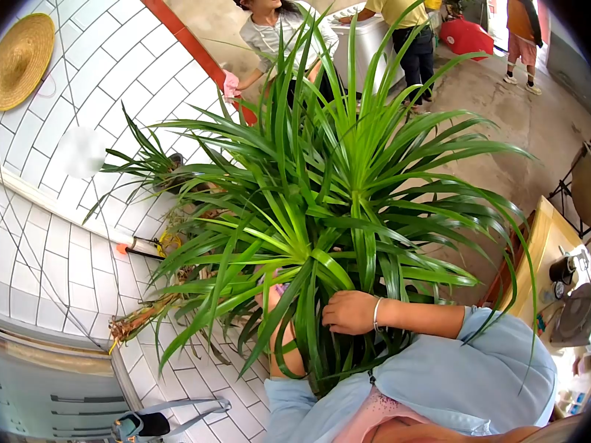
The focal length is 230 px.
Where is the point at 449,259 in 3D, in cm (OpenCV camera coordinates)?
(104.4, 23.4, 126.5)

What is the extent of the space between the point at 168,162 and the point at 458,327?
1.154m

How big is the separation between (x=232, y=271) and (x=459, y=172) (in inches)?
76.70

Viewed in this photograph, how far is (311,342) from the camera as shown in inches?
12.50

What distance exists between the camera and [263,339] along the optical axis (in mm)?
321

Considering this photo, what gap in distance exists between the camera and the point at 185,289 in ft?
1.368

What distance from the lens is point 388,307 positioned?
350 mm

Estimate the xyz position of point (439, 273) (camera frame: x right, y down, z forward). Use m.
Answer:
(0.314, 0.108, 0.413)

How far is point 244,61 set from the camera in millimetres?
1341

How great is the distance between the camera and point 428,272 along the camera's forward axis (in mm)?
418

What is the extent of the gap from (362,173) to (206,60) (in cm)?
103.1

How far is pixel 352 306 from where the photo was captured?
1.279 ft

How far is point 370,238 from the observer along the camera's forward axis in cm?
42.8

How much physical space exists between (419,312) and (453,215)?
0.198 meters

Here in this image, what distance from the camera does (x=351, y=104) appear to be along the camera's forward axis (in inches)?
16.75

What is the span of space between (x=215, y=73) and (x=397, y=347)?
137.1 centimetres

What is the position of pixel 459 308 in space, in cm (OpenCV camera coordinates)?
(29.3, 14.7, 30.3)
